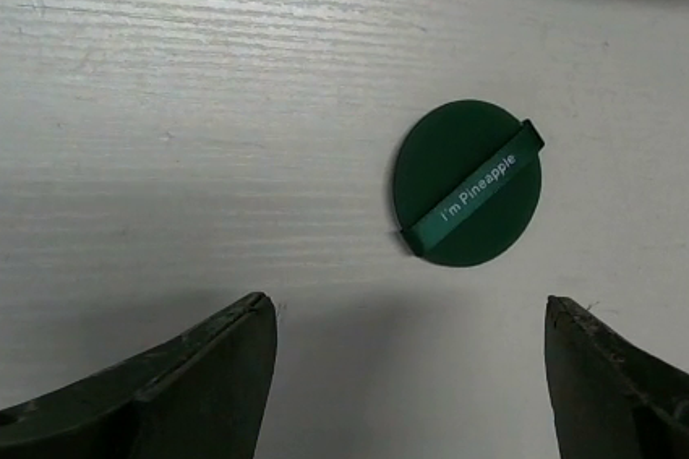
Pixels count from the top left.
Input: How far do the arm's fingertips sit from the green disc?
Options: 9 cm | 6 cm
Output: 6 cm
